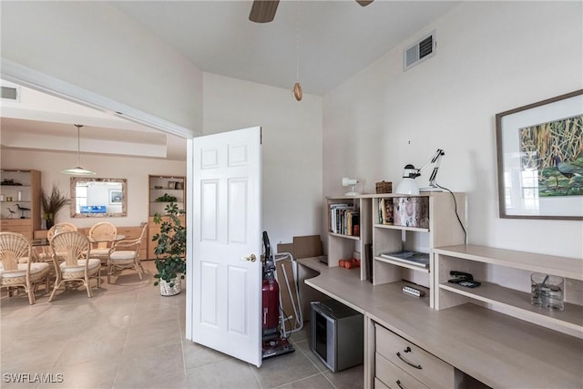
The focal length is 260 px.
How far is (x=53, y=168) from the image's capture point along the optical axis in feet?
18.5

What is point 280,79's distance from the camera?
299cm

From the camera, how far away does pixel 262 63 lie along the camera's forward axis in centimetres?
264

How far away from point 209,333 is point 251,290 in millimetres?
739

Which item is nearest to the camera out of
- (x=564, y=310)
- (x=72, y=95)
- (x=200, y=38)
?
(x=564, y=310)

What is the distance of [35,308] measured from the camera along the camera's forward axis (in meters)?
3.50

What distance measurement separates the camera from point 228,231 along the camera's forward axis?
7.95ft

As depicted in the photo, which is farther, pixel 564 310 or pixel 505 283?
pixel 505 283

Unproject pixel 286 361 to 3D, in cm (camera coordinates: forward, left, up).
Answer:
(236, 5, -154)

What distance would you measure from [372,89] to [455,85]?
885mm

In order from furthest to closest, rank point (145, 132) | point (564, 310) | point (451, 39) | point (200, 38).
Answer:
point (145, 132) > point (200, 38) > point (451, 39) > point (564, 310)

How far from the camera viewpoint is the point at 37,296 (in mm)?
3926

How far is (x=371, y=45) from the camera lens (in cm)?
231

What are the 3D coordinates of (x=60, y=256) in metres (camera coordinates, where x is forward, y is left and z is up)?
(3.99, 3.60, -0.97)

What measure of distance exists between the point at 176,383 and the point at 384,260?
1943mm

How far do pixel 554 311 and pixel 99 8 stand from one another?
10.1 feet

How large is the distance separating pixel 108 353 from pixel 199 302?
952mm

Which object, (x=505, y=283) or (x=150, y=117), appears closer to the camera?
(x=505, y=283)

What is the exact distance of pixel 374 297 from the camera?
71.2 inches

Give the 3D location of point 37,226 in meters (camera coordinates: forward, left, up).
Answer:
(5.40, 5.35, -0.67)

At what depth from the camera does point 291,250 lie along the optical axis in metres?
3.20

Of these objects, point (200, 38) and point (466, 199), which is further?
point (200, 38)

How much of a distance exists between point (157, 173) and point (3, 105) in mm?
3982
